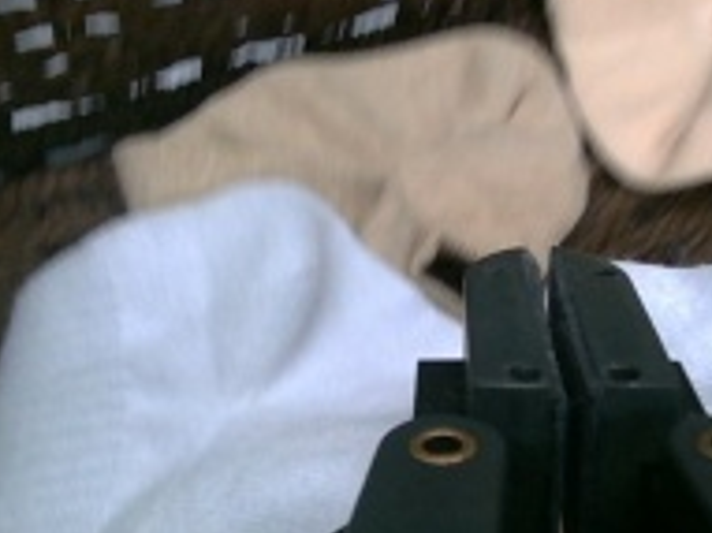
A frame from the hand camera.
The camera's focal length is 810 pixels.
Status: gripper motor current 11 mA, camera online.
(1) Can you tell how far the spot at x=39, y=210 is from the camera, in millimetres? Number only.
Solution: 189
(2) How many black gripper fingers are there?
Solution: There are two black gripper fingers.
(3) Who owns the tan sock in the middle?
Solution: Can't tell from the photo.
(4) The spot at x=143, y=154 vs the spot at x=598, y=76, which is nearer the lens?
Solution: spot at x=143, y=154
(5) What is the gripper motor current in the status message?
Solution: The gripper motor current is 11 mA.
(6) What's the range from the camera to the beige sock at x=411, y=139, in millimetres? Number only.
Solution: 188
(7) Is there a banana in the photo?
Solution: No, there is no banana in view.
